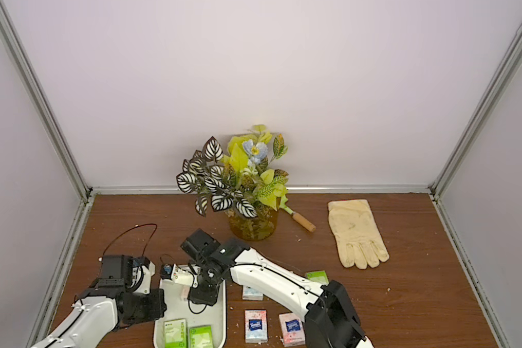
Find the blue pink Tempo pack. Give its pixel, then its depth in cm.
(256, 319), 91.3 cm
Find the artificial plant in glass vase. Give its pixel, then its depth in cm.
(241, 180), 94.5 cm
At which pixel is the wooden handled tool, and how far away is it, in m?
(304, 223), 1.128 m
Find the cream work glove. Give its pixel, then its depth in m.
(361, 244), 1.081 m
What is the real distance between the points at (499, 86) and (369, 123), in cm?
32.1
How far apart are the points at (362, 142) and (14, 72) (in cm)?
96.1
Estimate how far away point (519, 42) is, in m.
0.87
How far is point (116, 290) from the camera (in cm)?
68.2
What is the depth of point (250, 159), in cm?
99.0
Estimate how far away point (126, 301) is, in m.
0.69
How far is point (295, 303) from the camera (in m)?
0.65
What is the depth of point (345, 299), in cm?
65.2
